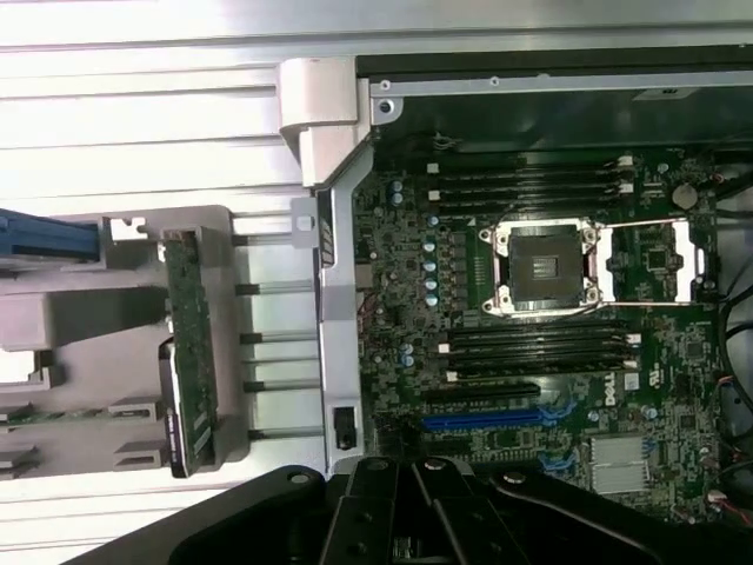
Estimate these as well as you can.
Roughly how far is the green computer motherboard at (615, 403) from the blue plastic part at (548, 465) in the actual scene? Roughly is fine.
Roughly 7 centimeters in a straight line.
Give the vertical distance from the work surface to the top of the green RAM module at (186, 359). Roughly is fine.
It reaches 8 centimeters.
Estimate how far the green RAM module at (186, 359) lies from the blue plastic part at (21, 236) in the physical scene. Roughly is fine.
Around 12 centimeters.
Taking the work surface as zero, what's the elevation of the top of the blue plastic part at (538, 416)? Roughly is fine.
It reaches 3 centimeters.
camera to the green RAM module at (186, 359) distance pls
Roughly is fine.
About 31 centimeters from the camera.
